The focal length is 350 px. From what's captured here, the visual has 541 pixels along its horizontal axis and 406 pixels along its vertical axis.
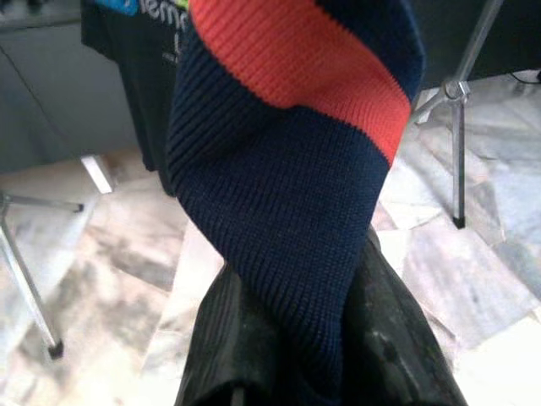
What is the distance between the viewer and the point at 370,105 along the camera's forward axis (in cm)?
6.8

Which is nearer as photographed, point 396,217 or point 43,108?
point 43,108

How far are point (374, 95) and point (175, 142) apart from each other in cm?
4.0

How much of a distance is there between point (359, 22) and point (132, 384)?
0.80m

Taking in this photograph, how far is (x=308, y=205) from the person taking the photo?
0.203 feet

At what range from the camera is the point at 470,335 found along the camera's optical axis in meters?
0.72

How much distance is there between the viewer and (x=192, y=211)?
6.3cm

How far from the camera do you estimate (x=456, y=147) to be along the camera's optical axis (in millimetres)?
816

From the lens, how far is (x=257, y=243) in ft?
0.19

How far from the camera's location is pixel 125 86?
0.69 metres

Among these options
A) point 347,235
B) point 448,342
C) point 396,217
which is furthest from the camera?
point 396,217

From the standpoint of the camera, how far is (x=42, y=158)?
0.82 meters

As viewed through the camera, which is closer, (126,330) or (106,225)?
(126,330)

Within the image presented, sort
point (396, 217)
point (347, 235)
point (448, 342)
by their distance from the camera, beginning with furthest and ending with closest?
1. point (396, 217)
2. point (448, 342)
3. point (347, 235)

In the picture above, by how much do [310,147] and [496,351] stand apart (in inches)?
33.09

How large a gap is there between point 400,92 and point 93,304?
2.917ft

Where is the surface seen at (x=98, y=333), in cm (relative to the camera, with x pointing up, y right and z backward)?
(-28.9, -38.5, -75.2)

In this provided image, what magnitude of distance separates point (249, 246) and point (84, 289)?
0.91 meters

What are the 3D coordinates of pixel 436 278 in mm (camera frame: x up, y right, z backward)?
(-178, 387, -799)

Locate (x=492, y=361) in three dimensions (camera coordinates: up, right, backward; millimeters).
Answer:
(-321, 446, -686)

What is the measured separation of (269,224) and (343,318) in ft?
0.07

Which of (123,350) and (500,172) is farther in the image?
(500,172)

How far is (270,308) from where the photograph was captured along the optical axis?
0.190 ft
